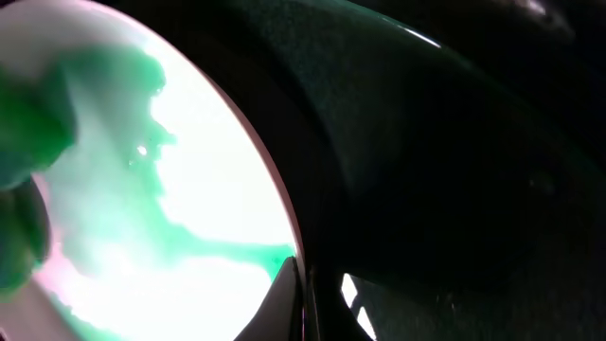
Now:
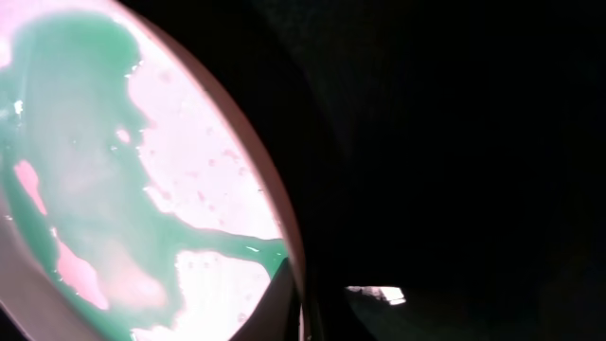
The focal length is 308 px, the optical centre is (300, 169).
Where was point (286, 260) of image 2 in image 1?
on the gripper
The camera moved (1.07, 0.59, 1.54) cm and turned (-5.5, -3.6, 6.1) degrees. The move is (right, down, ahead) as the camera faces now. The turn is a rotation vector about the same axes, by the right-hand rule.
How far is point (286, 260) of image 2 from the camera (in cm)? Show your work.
In image 1: it moves with the camera, so can't triangulate
Depth by eye ≈ 9.2 cm
